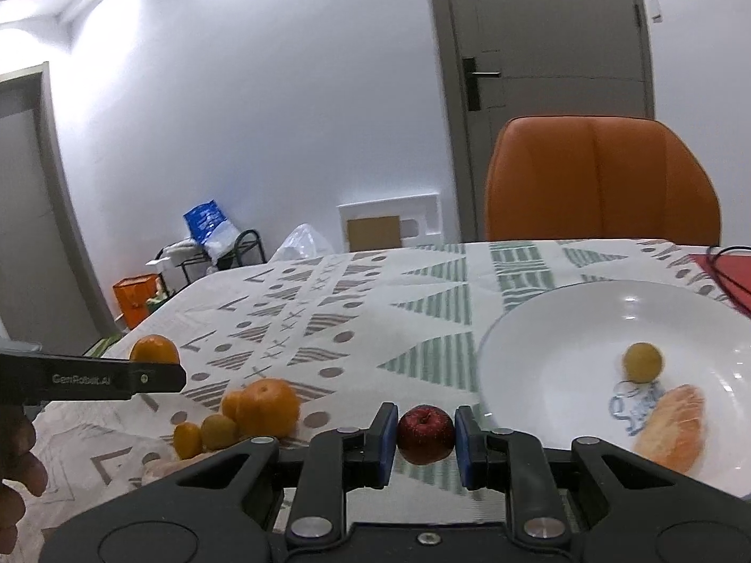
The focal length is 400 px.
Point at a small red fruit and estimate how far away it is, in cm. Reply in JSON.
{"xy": [424, 428], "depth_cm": 12.1}
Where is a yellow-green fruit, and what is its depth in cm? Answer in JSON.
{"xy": [643, 359], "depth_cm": 22.8}
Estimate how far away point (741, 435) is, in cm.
17.0
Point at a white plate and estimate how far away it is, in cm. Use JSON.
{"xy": [551, 376], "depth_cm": 25.3}
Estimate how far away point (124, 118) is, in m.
1.594
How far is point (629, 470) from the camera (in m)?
0.074
